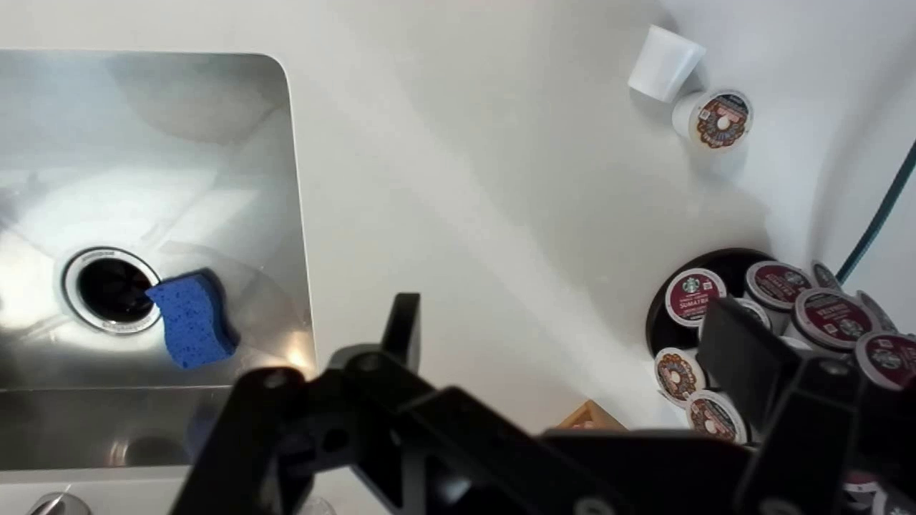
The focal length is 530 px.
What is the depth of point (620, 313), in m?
0.506
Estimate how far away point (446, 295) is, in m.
0.488
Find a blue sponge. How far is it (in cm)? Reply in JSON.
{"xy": [192, 322], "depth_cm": 50.2}
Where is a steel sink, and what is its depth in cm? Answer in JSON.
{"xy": [215, 158], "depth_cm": 44.3}
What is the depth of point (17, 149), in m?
0.435
